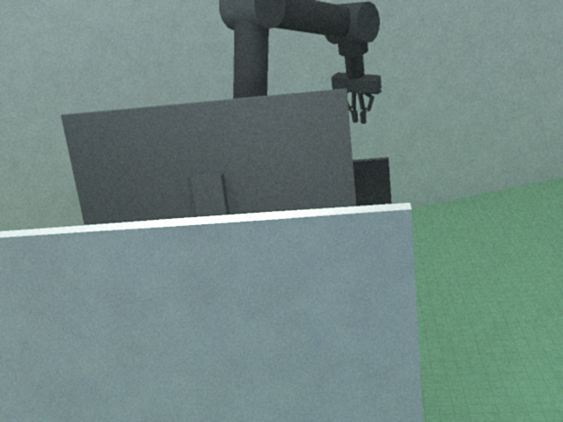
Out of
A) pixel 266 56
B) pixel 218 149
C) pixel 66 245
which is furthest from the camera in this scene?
pixel 266 56

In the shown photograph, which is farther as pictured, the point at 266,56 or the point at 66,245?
the point at 266,56

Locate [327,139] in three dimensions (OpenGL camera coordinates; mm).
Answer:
(80, 124, -1187)

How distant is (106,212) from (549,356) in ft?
6.177

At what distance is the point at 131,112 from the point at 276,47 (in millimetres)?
2661

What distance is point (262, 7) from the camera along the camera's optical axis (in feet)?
4.476

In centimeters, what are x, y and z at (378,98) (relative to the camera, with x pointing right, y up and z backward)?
(56.8, 65.5, -401.2)

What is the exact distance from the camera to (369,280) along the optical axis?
72.0 cm

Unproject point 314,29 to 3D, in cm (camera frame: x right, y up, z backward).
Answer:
(7.3, 40.1, -151.6)

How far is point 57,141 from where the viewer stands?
3.597m

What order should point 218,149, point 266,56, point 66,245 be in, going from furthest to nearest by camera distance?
point 266,56
point 218,149
point 66,245

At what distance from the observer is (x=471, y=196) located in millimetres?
4350

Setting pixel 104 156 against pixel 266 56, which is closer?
pixel 104 156

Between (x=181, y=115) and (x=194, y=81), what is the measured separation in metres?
2.565

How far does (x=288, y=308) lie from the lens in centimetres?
74.1

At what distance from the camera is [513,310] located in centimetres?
288.5

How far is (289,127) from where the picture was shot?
1189mm

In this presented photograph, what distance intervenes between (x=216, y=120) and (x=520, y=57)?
11.348ft

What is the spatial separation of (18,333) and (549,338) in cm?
230.9

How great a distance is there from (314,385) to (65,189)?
10.354 feet

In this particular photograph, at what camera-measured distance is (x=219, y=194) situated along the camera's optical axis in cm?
121.9

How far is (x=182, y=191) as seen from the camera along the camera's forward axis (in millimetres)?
1255
